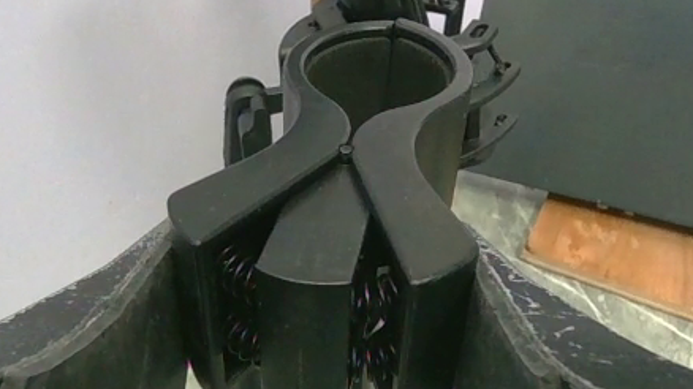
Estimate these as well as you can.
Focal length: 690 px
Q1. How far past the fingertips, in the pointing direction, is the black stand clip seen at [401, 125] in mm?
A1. About 16 mm

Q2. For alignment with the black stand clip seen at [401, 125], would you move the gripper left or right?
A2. Right

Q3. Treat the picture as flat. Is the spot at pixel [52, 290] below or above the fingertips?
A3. Below

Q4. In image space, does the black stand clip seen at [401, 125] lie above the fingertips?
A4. Yes

